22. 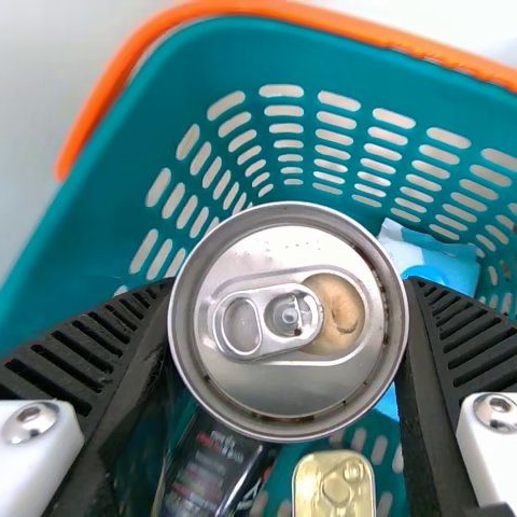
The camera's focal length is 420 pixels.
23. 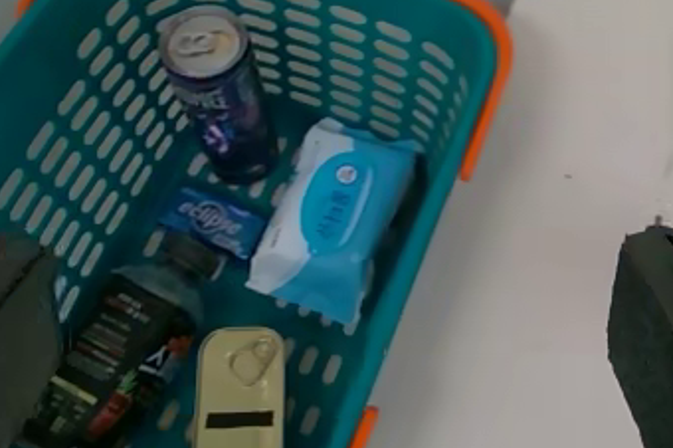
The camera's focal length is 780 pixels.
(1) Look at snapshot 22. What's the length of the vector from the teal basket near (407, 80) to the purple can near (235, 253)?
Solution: 155 millimeters
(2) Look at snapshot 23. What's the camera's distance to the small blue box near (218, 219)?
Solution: 573 millimeters
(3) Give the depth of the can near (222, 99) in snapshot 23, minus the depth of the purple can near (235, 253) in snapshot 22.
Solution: 384 millimeters
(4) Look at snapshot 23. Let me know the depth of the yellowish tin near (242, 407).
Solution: 491 millimeters
